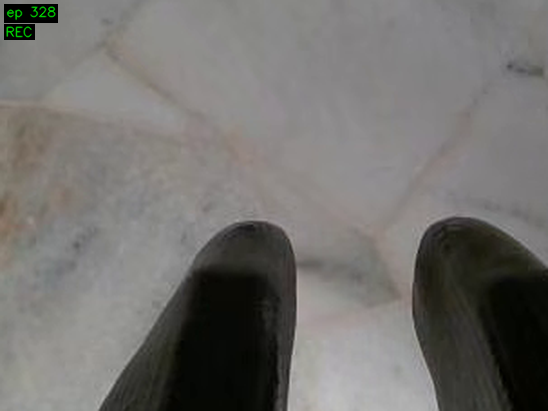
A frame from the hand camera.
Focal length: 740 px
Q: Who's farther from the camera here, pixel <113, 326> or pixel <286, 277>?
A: pixel <113, 326>
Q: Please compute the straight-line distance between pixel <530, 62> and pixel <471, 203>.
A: about 0.136 m
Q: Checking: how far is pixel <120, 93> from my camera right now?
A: about 0.721 m
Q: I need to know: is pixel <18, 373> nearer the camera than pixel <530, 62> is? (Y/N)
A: N
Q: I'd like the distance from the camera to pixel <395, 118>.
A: about 0.666 m
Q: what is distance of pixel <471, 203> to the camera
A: about 0.652 m
